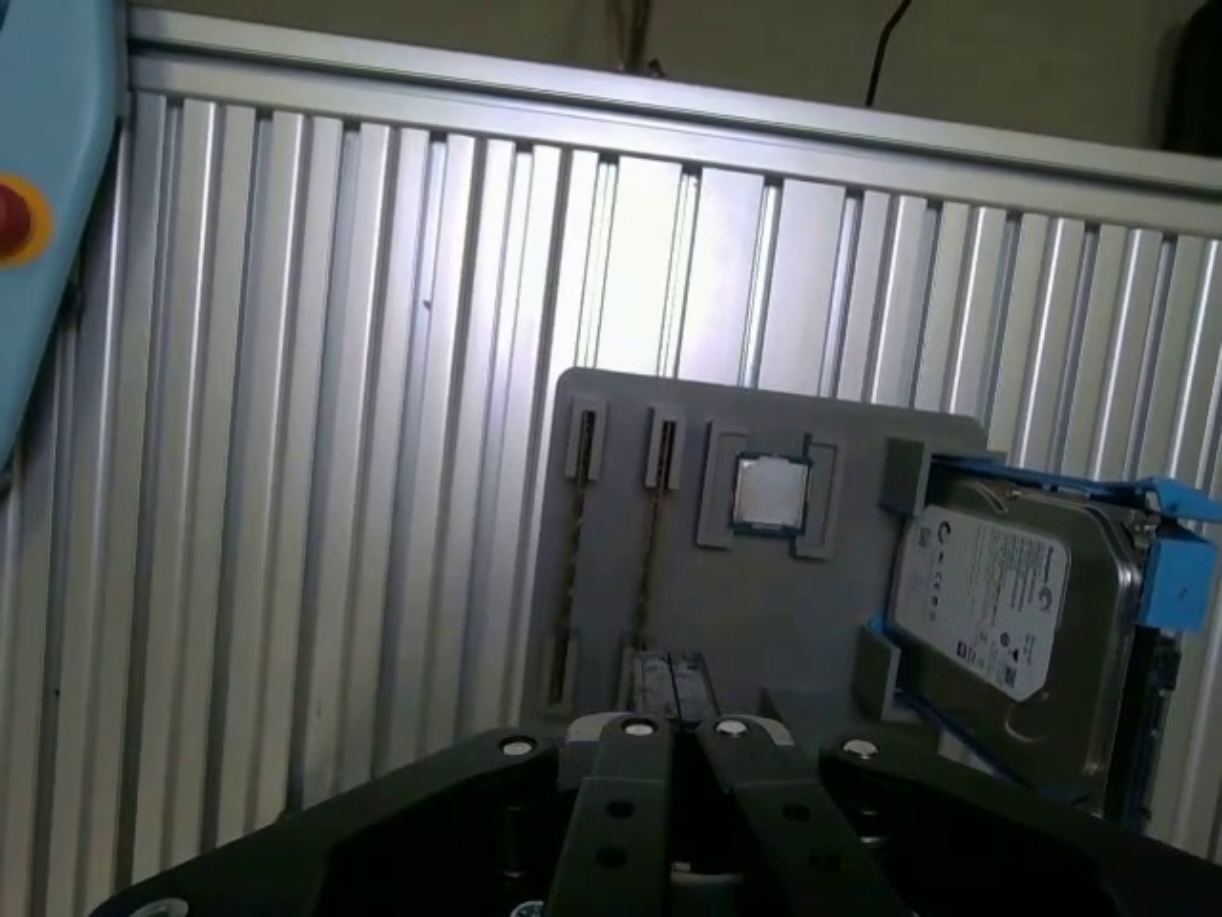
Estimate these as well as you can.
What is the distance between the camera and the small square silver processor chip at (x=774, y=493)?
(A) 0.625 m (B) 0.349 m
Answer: (B) 0.349 m
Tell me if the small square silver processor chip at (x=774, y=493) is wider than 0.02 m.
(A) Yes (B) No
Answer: (A) Yes
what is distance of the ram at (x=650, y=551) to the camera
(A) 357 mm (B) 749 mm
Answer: (A) 357 mm
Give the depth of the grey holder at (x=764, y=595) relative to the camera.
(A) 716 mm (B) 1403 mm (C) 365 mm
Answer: (C) 365 mm
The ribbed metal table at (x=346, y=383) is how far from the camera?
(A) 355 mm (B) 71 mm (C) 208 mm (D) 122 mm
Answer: (A) 355 mm
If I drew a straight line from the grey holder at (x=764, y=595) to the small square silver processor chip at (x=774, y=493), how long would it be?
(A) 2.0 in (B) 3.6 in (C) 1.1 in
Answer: (A) 2.0 in
